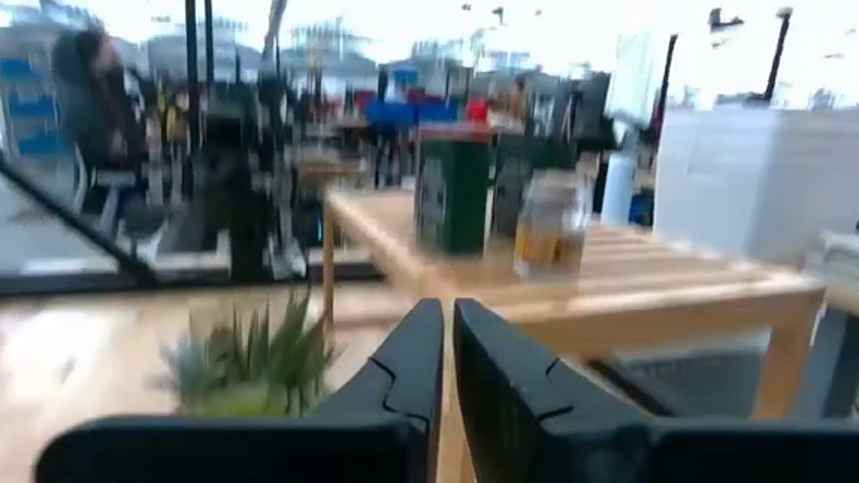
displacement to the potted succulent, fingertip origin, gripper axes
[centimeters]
11.9 cm to the left, 14.5 cm down and 18.8 cm forward
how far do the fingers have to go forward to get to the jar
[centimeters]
18.8 cm
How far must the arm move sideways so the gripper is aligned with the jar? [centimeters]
8.5 cm to the right
